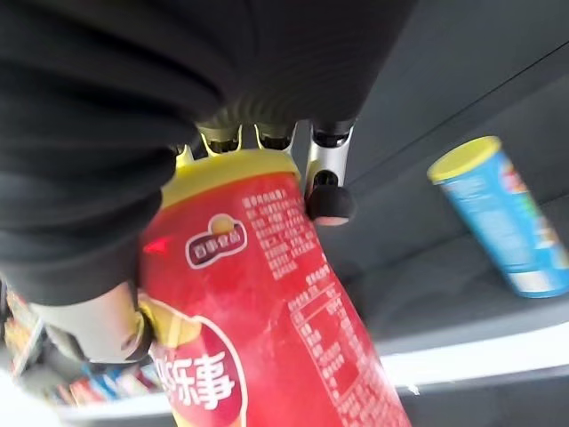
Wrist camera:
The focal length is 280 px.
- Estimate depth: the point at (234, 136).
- The point at (234, 136) sits about 119 mm away.
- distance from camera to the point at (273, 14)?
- About 49 mm.
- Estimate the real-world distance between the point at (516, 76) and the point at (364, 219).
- It comes to 321 mm.
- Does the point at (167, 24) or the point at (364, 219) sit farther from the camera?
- I think the point at (364, 219).
